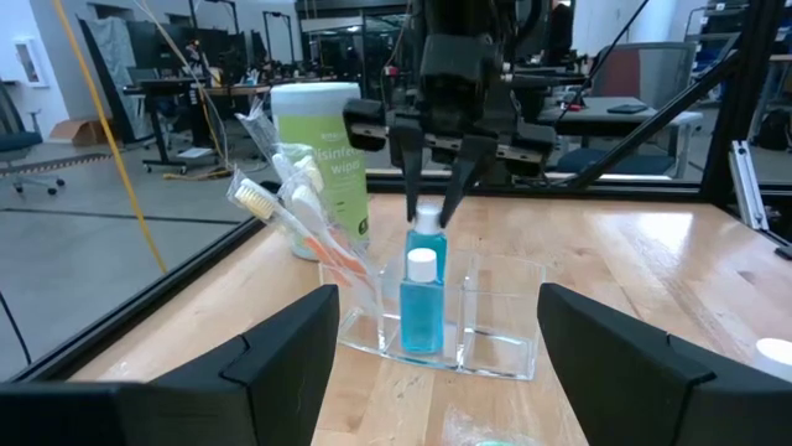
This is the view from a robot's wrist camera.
Does the small blue bottle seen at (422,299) measure more than 0.019 m in width?
Yes

Down or up in the picture: which way must the white cap seen at (422,258) go to end up at the white lid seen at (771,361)?
Down

To be at the white cap seen at (422,258), must the white lid go farther from the camera or closer to it?
Farther

If the white lid stays put, does the small blue bottle need a nudge closer to the camera or farther from the camera to meet it?
Closer

